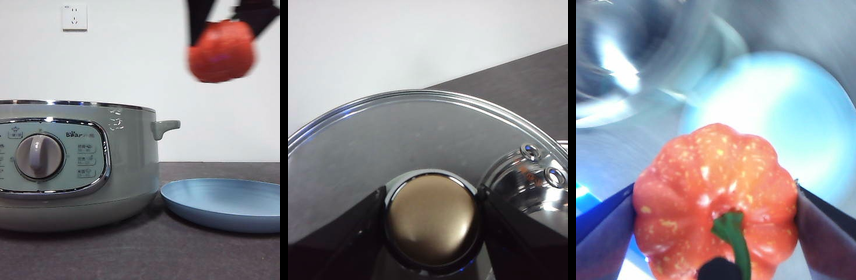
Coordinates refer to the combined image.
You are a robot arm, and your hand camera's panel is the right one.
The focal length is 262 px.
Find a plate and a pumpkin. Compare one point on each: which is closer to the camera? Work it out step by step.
Plate: pixel (787, 129), depth ≈ 32.2 cm
Pumpkin: pixel (717, 199), depth ≈ 10.2 cm
Depths: 10.2 < 32.2
Closer to the camera: pumpkin
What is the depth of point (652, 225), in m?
0.104
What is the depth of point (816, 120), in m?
0.316
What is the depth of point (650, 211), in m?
0.104
